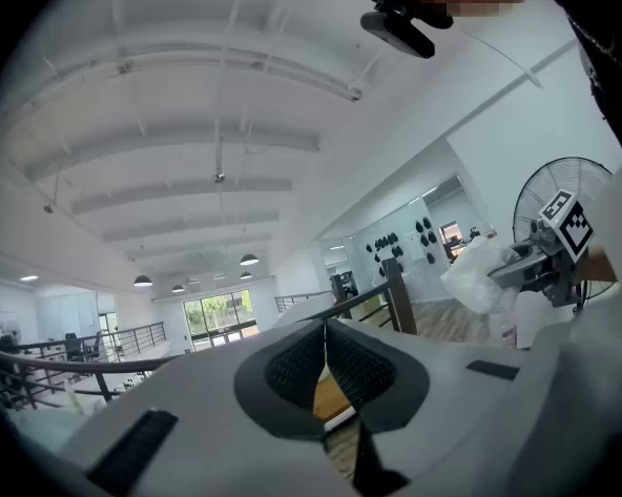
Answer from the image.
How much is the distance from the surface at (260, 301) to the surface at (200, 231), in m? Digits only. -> 4.02
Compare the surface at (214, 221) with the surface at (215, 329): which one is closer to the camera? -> surface at (214, 221)
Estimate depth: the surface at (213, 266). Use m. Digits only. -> 6.23
